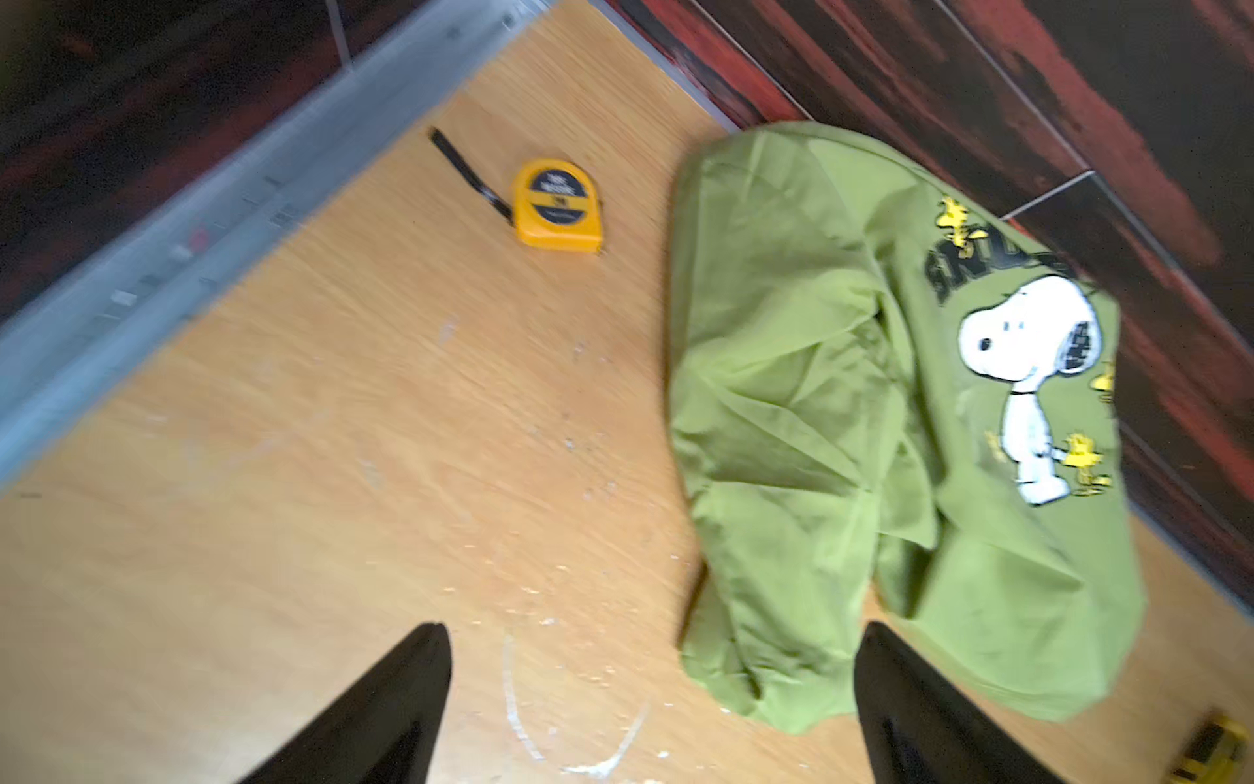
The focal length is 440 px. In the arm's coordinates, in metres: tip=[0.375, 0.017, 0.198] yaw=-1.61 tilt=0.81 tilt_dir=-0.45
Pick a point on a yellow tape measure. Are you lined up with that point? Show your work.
Yellow tape measure: pixel (555, 213)
Going straight down, the gripper lands at: (518, 573)
Error right in the image ≈ 0.007 m
Error up in the image ≈ 0.219 m
Image right, in the arm's axes = (cos(yaw), sin(yaw)) = (cos(-1.61), sin(-1.61)) = (-0.039, -0.999)
Image up, in the arm's axes = (-sin(yaw), cos(yaw)) = (0.999, -0.039)
Move = error right · image right + error up · image up = 0.007 · (-0.039, -0.999) + 0.219 · (0.999, -0.039) = (0.219, -0.016) m
New position = tip + move = (0.375, 0.017) + (0.219, -0.016) = (0.594, 0.001) m
Length of the move = √(0.219² + (-0.016)²) = 0.220 m
Lined up (within 0.02 m)? 0.220 ≥ 0.02, so no
